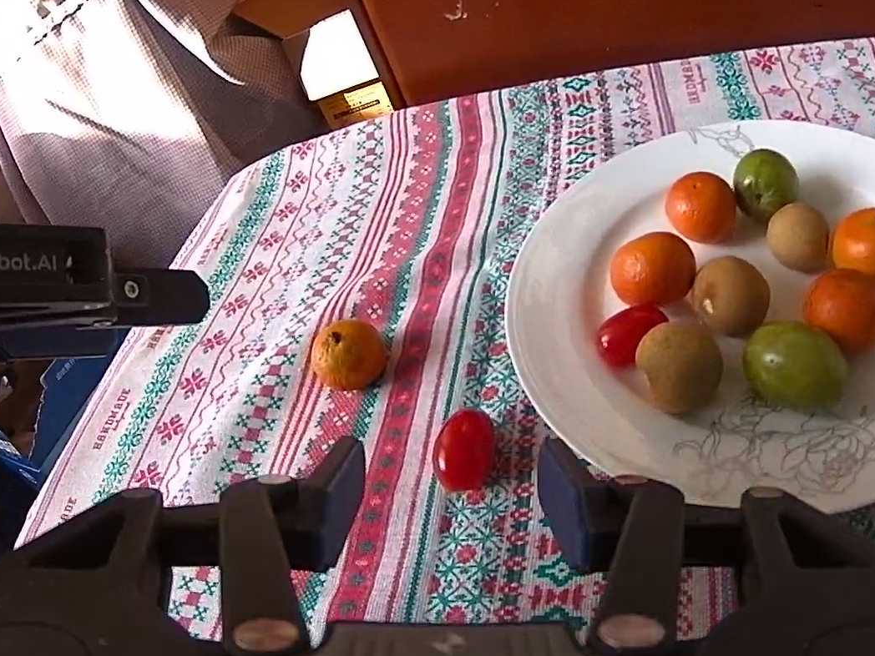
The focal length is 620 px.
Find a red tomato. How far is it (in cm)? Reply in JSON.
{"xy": [462, 447], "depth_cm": 20.4}
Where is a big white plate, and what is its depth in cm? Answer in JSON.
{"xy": [564, 278], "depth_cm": 24.9}
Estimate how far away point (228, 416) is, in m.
0.270
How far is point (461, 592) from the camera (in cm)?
17.9
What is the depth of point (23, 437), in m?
0.481
